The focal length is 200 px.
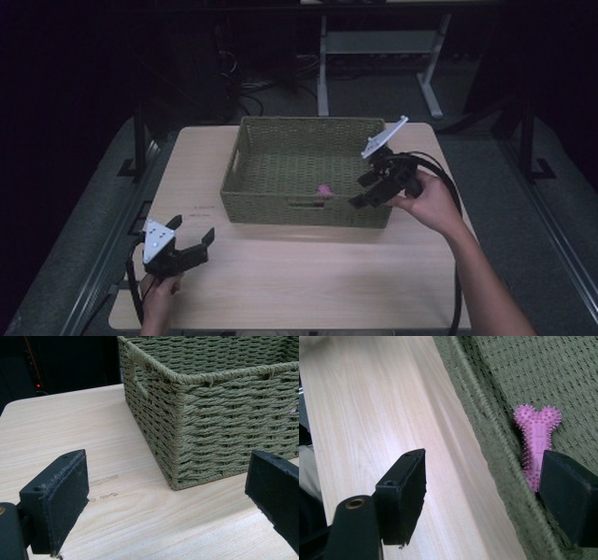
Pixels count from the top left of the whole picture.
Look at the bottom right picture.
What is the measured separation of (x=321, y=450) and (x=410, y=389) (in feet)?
0.537

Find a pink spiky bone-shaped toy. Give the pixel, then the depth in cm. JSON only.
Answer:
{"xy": [537, 436], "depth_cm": 23.3}

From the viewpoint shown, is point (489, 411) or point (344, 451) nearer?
point (489, 411)

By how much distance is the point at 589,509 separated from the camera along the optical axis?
0.066 meters

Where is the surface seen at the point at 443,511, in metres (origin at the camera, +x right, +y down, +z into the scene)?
(-0.006, 0.081, 0.258)

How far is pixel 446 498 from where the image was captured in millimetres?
263

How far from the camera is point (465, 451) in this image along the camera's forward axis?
27.8 cm

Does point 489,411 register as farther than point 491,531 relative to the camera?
No

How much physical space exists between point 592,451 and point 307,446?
0.498 m

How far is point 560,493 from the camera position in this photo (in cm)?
8.2

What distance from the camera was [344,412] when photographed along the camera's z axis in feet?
1.098

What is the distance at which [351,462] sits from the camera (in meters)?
0.304

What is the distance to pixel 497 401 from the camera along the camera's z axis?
289 millimetres

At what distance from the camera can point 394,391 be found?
1.084ft

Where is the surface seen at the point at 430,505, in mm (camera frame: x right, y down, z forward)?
(-23, 74, 264)

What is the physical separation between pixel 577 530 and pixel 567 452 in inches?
8.21

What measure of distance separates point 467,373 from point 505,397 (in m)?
0.131

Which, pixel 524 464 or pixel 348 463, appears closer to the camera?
pixel 524 464
